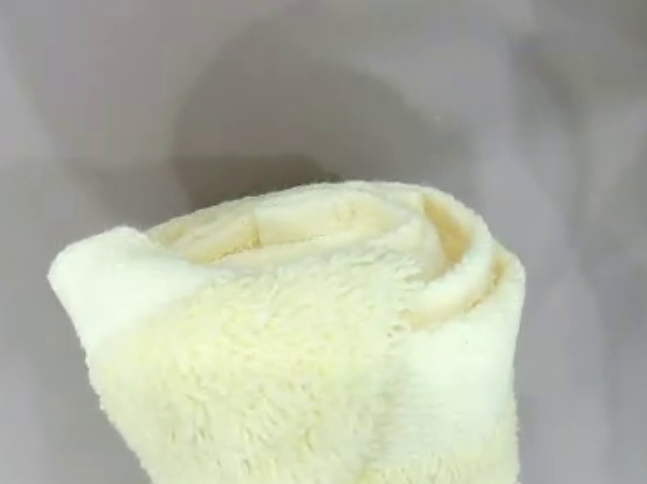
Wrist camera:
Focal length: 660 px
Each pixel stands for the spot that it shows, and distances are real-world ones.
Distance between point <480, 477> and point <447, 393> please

Approximately 1.8 centimeters.

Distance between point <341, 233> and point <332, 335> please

Approximately 2.5 centimeters.

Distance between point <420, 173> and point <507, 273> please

Approximately 5.1 centimeters.

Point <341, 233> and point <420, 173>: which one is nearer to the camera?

Point <341, 233>.

